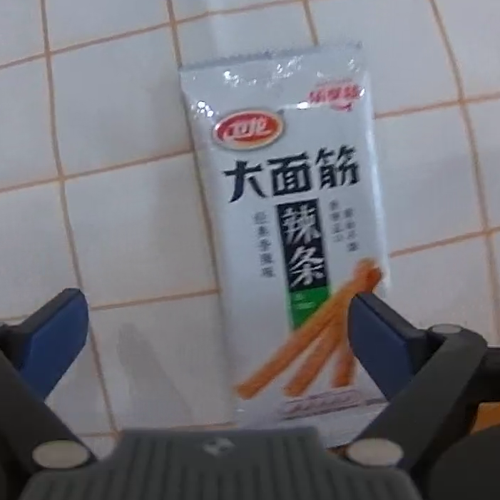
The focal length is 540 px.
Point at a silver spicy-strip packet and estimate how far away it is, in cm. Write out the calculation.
Position in the image: (289, 222)
Edge pixels: (218, 261), (384, 235)
Size in the image = √((384 − 218)² + (261 − 235)²) = 168 px
True size ≈ 5.5 cm
Distance from the camera = focal length × true size ÷ size in the image = 540 × 5.5 ÷ 168 = 17.7 cm
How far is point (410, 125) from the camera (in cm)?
18.1
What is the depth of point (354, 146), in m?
0.171
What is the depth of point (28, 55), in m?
0.193
